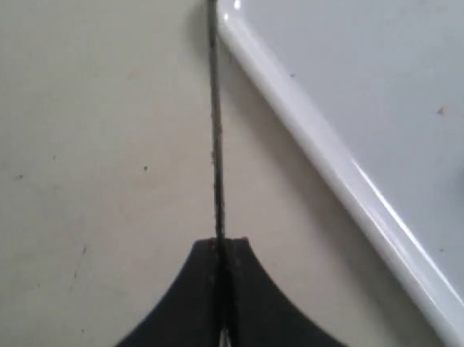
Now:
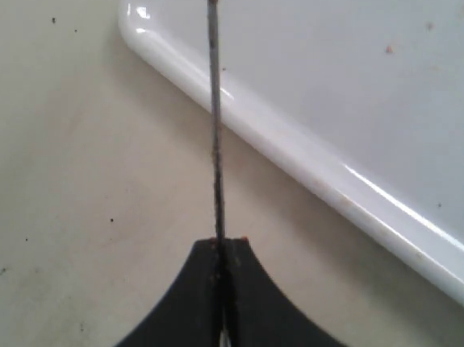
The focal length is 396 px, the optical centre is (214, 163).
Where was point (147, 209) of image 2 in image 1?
[184, 170]
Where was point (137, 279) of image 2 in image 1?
[156, 227]
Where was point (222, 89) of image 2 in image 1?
[287, 92]
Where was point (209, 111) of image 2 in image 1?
[272, 107]
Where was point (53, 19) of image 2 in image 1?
out of view
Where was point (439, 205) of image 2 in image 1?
[441, 250]
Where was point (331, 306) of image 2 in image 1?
[326, 301]
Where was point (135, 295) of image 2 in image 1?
[150, 241]
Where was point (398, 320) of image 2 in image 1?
[378, 328]
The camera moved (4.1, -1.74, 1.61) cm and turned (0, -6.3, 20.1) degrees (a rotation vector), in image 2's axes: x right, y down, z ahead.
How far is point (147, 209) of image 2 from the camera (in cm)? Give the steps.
Match in image 1: (184, 170)
Lens distortion: small
Without the rotation = (184, 170) rotated by (0, 6.3, -20.1) degrees = (231, 172)
Parallax in x = 231 - 147 = 84 px
Pixels from centre = 231 - 214 = 17 px
Depth = (focal length * move right - pixels from centre * move ahead) / parallax = (396 * 4.1 - 17 * 1.61) / 84 = (1623.6 - 27.37) / 84 = 1596.23 / 84 = 19.0 cm
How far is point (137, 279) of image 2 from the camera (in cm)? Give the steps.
Match in image 1: (156, 227)
Lens distortion: small
Without the rotation = (156, 227) rotated by (0, 6.3, -20.1) degrees = (224, 235)
Parallax in x = 224 - 137 = 87 px
Pixels from centre = 224 - 214 = 10 px
Depth = (focal length * move right - pixels from centre * move ahead) / parallax = (396 * 4.1 - 10 * 1.61) / 87 = (1623.6 - 16.1) / 87 = 1607.5 / 87 = 18.5 cm
